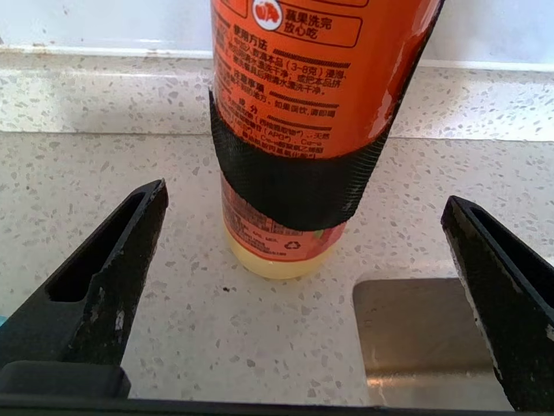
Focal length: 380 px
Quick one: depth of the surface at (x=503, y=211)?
8.6 in.
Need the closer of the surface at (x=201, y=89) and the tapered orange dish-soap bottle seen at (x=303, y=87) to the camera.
The tapered orange dish-soap bottle seen at (x=303, y=87).
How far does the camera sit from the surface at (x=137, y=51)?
7.8 in.
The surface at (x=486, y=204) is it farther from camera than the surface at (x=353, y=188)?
Yes.
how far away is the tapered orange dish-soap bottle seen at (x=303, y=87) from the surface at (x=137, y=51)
5.9 in.
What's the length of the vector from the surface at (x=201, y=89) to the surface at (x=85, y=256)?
5.3 in.
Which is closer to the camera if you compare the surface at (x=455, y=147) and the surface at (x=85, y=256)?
The surface at (x=85, y=256).
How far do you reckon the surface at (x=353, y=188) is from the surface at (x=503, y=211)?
5.6 in.
